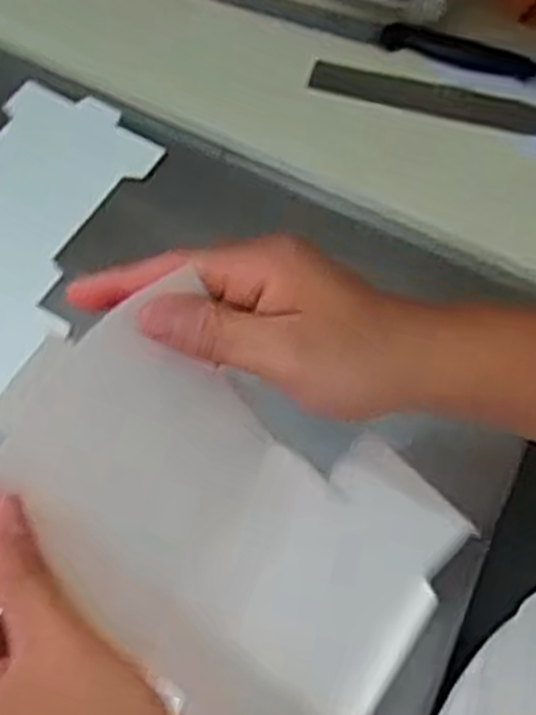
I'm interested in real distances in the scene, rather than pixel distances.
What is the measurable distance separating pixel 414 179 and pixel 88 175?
252 millimetres

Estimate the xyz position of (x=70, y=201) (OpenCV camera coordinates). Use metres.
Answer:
(-0.149, -0.118, 0.698)

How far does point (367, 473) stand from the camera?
0.463 meters

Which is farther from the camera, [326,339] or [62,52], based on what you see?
[62,52]

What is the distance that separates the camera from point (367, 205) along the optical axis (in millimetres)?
712

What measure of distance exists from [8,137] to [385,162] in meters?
0.296

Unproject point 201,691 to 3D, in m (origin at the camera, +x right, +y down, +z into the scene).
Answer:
(-0.028, 0.141, 0.407)

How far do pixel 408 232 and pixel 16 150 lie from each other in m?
0.310

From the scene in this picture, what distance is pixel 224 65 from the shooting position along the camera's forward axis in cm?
73.8

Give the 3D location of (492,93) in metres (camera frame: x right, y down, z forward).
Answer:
(0.180, -0.211, 0.731)

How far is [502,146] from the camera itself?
721 mm

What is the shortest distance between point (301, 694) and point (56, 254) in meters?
0.375

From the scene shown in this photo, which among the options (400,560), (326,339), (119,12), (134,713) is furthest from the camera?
(119,12)

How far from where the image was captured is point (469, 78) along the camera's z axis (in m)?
0.735

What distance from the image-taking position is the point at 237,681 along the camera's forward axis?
0.423 meters

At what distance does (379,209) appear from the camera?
71.1cm

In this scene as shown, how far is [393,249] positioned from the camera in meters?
0.719

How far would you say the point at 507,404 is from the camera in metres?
0.367

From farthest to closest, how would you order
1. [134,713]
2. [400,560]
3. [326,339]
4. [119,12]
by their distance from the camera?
1. [119,12]
2. [400,560]
3. [326,339]
4. [134,713]

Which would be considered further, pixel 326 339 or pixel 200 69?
pixel 200 69

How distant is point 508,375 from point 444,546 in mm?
145

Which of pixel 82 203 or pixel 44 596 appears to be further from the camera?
pixel 82 203

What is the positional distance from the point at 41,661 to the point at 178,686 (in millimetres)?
127
